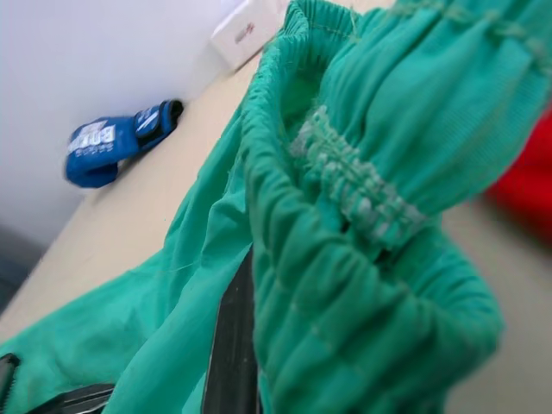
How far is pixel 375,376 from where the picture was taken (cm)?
5.7

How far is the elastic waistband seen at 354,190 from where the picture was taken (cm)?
6.8

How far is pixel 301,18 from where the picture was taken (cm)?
9.0

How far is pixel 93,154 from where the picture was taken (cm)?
66.2

